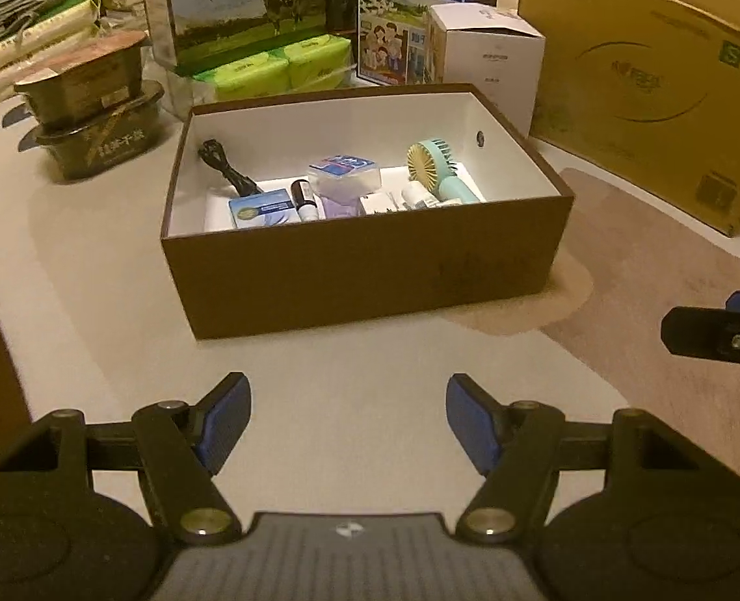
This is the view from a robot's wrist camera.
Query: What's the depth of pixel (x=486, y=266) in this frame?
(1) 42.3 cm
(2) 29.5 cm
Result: (1)
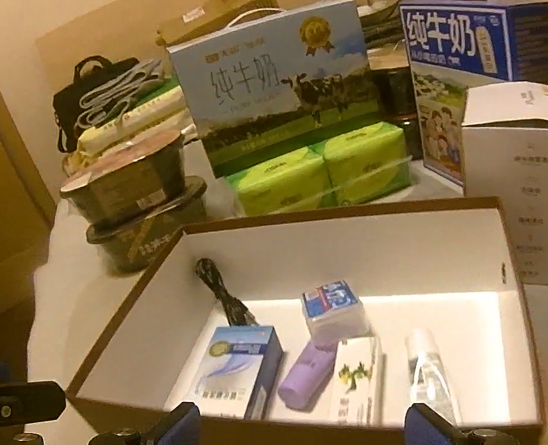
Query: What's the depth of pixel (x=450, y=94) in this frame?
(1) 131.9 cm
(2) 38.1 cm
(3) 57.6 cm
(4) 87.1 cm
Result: (3)
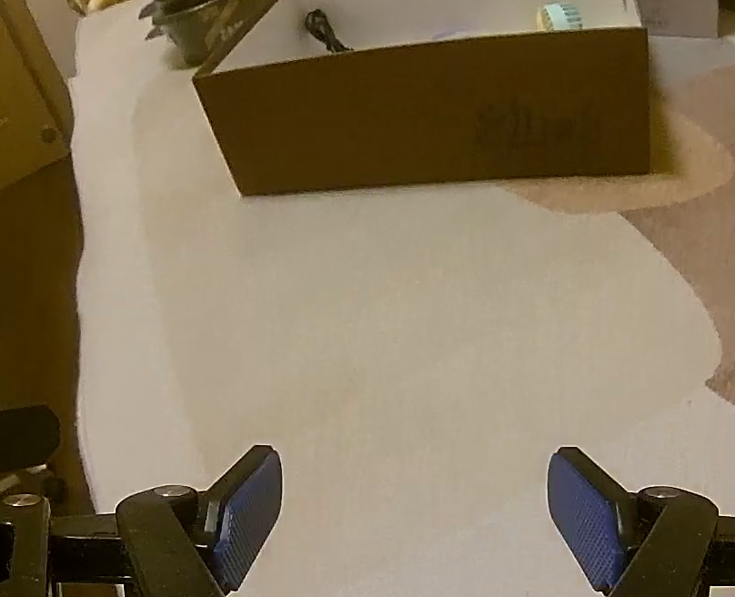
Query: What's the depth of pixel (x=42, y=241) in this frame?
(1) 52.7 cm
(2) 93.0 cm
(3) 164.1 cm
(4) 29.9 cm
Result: (3)
